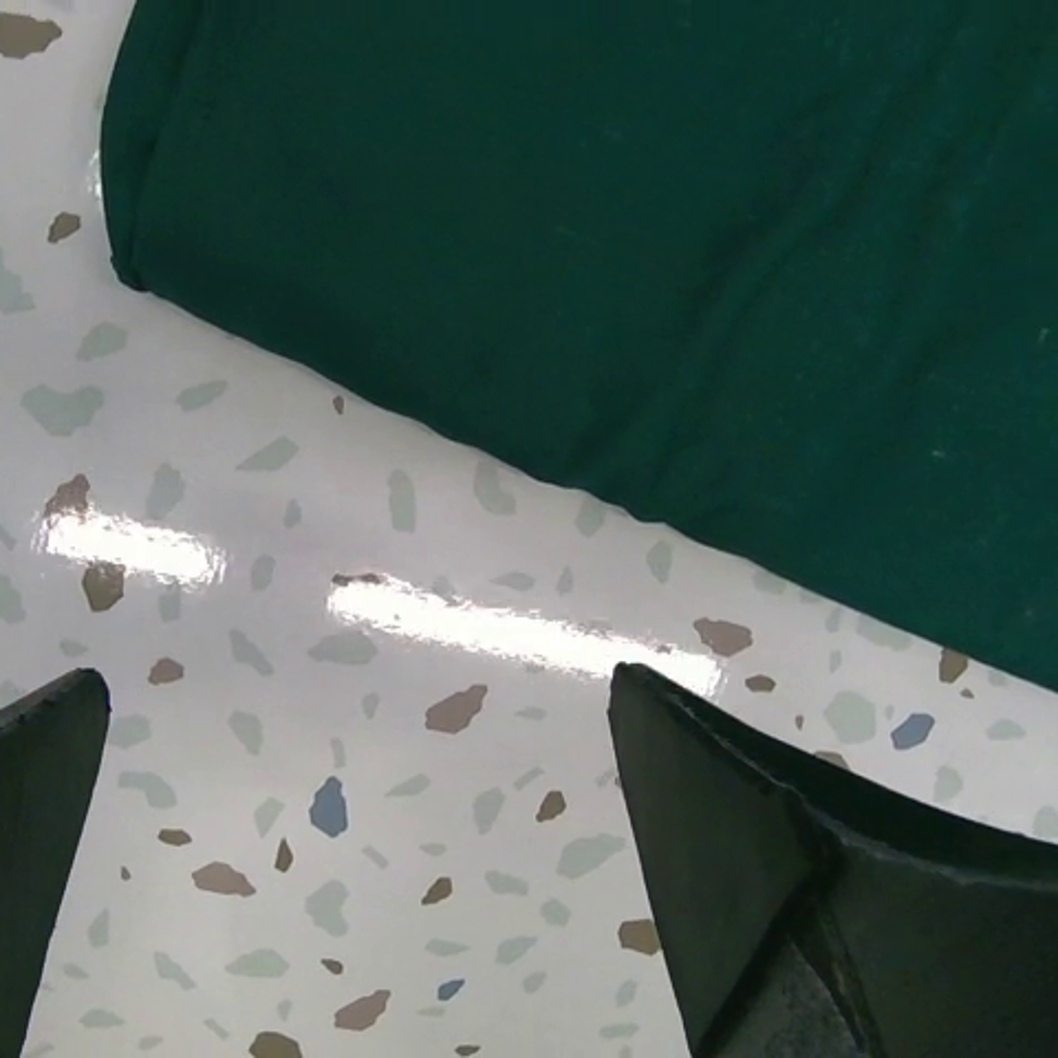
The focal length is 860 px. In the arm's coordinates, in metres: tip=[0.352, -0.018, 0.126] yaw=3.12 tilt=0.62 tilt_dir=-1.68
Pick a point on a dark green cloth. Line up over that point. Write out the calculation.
Dark green cloth: pixel (741, 270)
Spot straight below the gripper: (349, 532)
Offset right in the picture ≈ 0.112 m
Offset up in the picture ≈ 0.076 m
Picture right, in the arm's axes = (cos(yaw), sin(yaw)) = (cos(3.12), sin(3.12)) = (-1.000, 0.022)
Picture up, in the arm's axes = (-sin(yaw), cos(yaw)) = (-0.022, -1.000)
Move = offset right × picture right + offset up × picture up = 0.112 × (-1.000, 0.022) + 0.076 × (-0.022, -1.000) = (-0.114, -0.074) m
Goal = tip + move = (0.352, -0.018) + (-0.114, -0.074) = (0.238, -0.092) m
Distance to move = √((-0.114)² + (-0.074)²) = 0.136 m
Lined up to begin with (within 0.02 m)? 0.136 ≥ 0.02, so no
